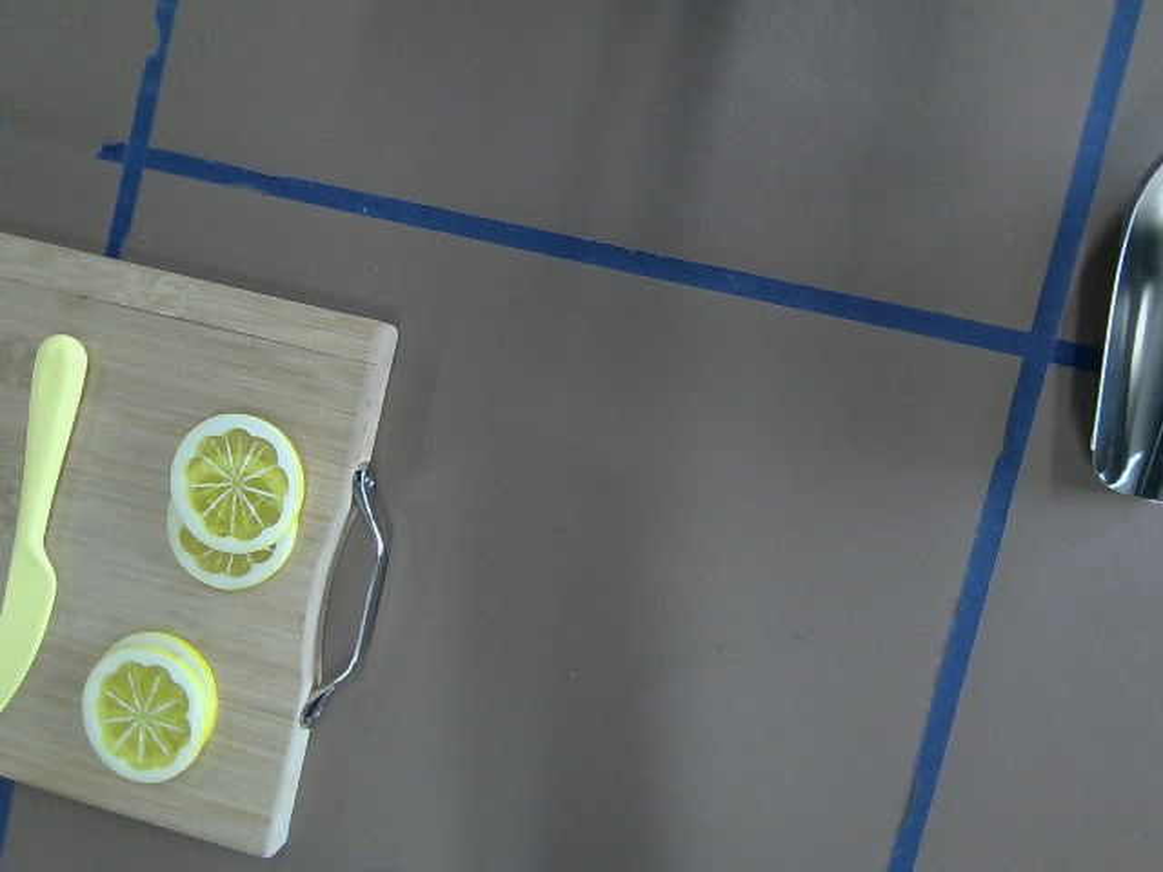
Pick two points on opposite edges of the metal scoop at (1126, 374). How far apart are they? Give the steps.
True size: about 10.5 cm
Edges: (1126, 220), (1126, 493)
Apparent size = 493 - 220 = 273 px
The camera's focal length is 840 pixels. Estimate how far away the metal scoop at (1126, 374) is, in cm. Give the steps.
Depth = focal length * true size / apparent size = 840 * 10.5 / 273 = 32.3 cm
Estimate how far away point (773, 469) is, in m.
0.354
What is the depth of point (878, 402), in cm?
34.8
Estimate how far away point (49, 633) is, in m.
0.377
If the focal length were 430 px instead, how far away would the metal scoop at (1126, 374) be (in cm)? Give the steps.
Depth = focal length * true size / apparent size = 430 * 10.5 / 273 = 16.5 cm
